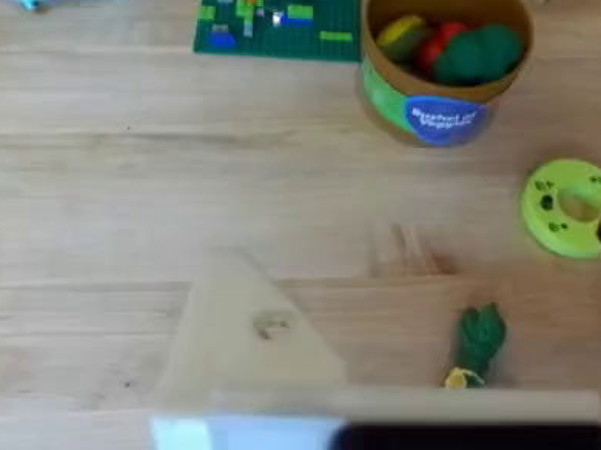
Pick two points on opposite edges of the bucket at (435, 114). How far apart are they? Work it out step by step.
Physical size ≈ 12.9 cm
Edges: (365, 54), (529, 54)
Size in the image = 529 - 365 = 164 px
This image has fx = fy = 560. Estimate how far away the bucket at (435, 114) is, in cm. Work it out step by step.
Depth = focal length × physical size / size in the image = 560 × 12.9 / 164 = 44.0 cm
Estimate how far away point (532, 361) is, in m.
0.425
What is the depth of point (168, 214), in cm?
46.1
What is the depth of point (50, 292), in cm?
42.3
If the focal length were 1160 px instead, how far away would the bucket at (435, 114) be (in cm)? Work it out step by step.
Depth = focal length × physical size / size in the image = 1160 × 12.9 / 164 = 91.2 cm
